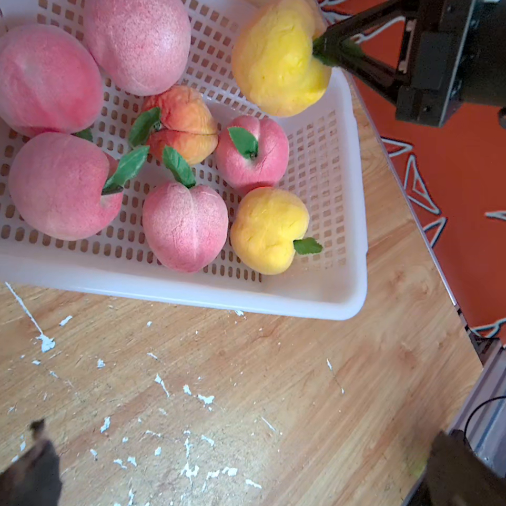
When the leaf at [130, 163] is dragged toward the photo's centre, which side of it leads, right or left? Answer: right
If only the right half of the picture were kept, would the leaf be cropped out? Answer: yes
